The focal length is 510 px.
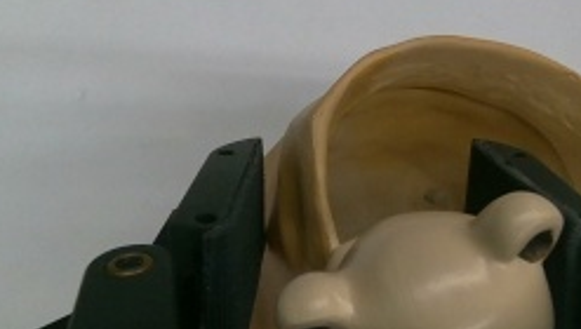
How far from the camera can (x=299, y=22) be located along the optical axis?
19.0 cm

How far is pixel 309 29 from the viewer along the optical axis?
0.622 ft

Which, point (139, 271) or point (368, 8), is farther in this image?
point (368, 8)

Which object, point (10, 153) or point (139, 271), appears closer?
point (139, 271)

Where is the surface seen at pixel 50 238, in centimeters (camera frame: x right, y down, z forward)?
(-6.5, 2.0, 14.5)

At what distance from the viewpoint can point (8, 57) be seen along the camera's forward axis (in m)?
0.160

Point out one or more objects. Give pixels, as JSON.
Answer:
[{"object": "tan cup", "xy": [492, 92]}]

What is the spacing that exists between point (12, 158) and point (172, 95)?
0.049 m

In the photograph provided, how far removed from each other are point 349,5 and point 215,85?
65 mm

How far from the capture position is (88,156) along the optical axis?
15.5cm

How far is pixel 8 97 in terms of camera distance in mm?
156

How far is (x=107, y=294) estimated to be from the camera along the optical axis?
6.6 centimetres

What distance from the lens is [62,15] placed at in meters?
0.169

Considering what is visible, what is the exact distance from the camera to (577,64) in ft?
0.707

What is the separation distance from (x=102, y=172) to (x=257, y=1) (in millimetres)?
83

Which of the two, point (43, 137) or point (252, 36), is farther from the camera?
point (252, 36)

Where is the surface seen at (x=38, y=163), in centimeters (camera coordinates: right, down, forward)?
(-7.1, 0.0, 15.1)

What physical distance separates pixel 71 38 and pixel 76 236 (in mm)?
64
